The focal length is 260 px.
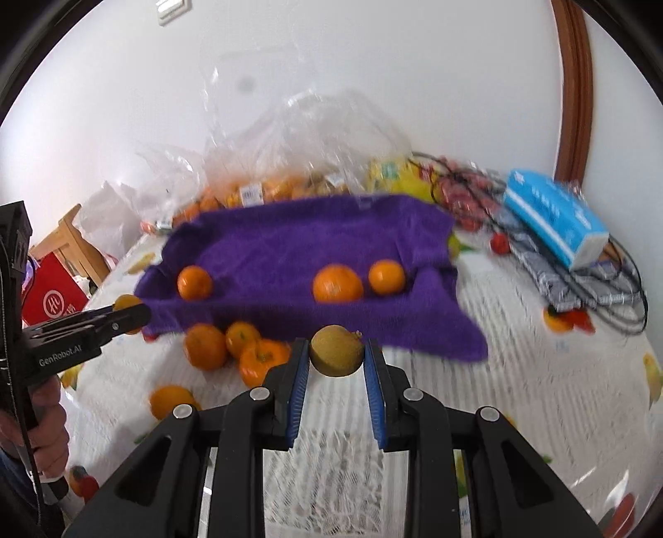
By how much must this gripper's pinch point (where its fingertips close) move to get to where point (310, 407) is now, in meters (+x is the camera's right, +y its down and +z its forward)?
(-0.020, 0.058, 0.044)

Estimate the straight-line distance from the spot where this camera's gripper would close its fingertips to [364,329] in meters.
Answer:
0.071

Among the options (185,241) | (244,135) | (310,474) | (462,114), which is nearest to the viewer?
(310,474)

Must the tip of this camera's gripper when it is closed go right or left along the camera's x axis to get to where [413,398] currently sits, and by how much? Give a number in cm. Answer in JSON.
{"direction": "right", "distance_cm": 2.4}

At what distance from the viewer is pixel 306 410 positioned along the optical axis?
6.76 inches

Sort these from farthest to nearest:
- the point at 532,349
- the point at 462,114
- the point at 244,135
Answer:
1. the point at 462,114
2. the point at 244,135
3. the point at 532,349

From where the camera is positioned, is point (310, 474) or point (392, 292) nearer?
point (310, 474)

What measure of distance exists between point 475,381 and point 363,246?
0.198m

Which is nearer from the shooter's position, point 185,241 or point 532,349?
point 532,349

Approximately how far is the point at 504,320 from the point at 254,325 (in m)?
0.229

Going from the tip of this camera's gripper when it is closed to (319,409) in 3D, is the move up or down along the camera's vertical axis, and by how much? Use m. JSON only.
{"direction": "down", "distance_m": 0.058}

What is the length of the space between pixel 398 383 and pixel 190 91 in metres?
0.621

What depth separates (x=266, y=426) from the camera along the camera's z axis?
0.219 ft

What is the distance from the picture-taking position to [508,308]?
209 mm

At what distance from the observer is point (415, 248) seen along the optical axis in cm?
24.3

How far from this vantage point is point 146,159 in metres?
0.318

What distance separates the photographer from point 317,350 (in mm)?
112

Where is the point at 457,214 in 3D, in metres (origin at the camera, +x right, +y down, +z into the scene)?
(0.165, -0.090, 0.313)

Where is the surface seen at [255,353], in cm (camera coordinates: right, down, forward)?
(-5.7, 5.1, 17.1)

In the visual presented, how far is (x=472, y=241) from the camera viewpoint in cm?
29.1

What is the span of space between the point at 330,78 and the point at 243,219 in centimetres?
30.4

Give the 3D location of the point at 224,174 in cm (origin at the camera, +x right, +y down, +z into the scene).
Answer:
(-18.5, -17.7, 36.6)

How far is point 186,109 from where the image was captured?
0.395 m

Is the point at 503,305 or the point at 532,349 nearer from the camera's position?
the point at 532,349

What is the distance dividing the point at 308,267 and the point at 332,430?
179 millimetres

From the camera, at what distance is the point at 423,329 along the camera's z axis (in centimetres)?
18.6

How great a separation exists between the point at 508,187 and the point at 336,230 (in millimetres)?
267
